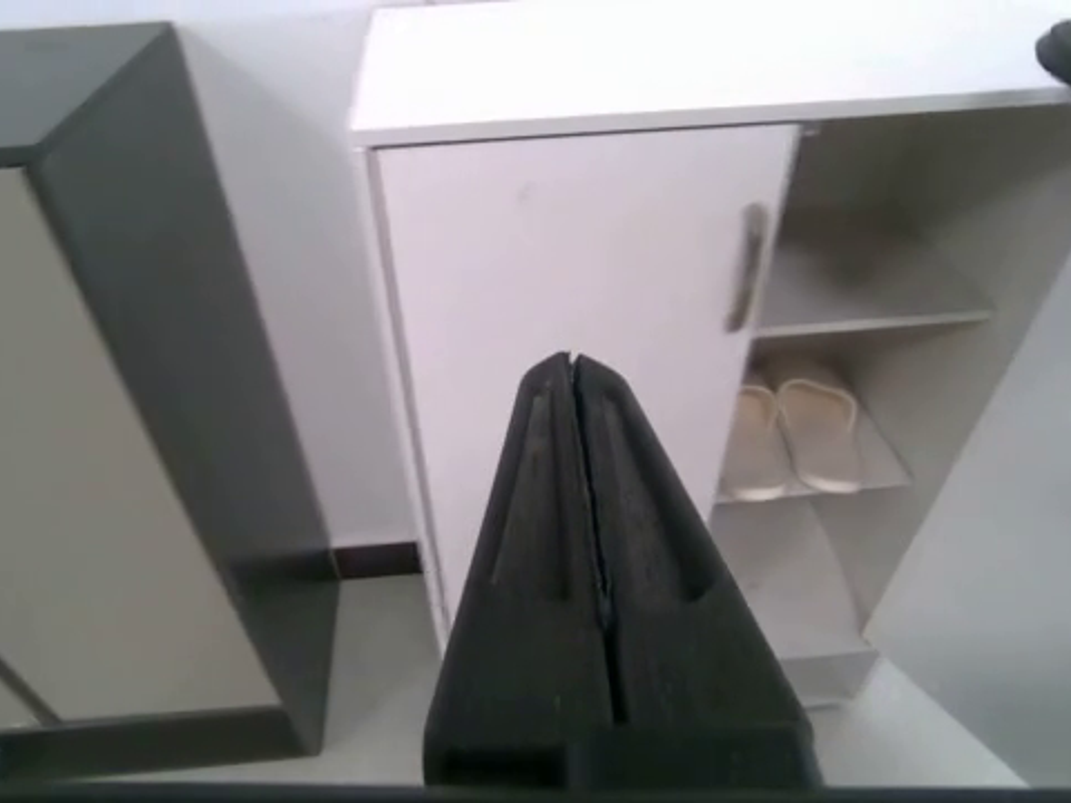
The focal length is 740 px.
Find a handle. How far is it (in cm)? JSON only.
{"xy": [755, 215], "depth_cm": 43.9}
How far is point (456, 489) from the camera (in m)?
0.570
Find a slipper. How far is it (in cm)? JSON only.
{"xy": [815, 400], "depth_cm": 80.3}
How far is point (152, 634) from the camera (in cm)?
67.9
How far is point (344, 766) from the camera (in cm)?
90.2
